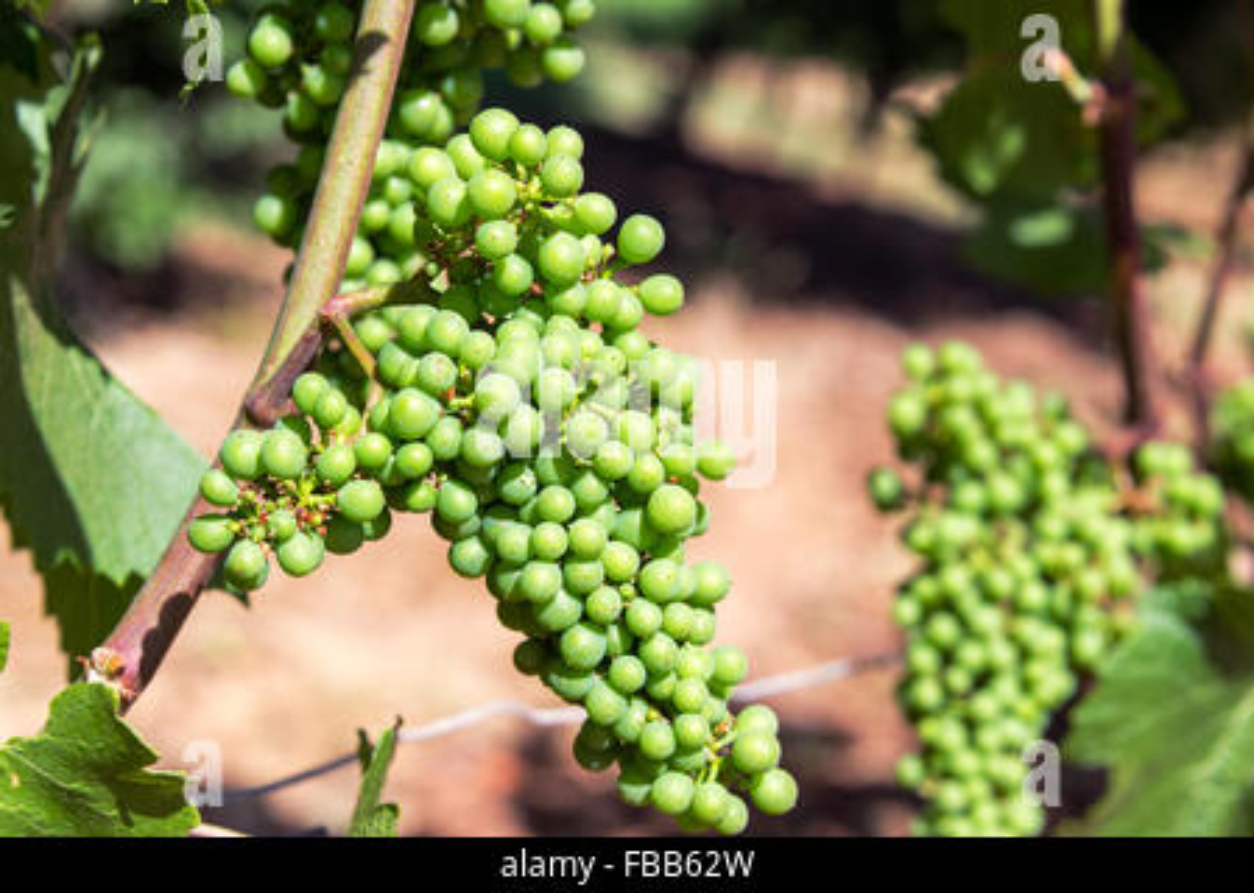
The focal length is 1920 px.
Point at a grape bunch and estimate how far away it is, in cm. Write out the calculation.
Position in the image: (1015, 573)
Opposite edges: (964, 835), (1043, 400)
Size in pixels = √((1043 − 964)² + (835 − 400)²) = 442 px
True size ≈ 12.0 cm
Depth = focal length × true size / size in pixels = 1920 × 12.0 / 442 = 52.1 cm
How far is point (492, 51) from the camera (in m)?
0.368
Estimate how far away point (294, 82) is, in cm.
36.2
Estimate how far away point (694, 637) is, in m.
0.341
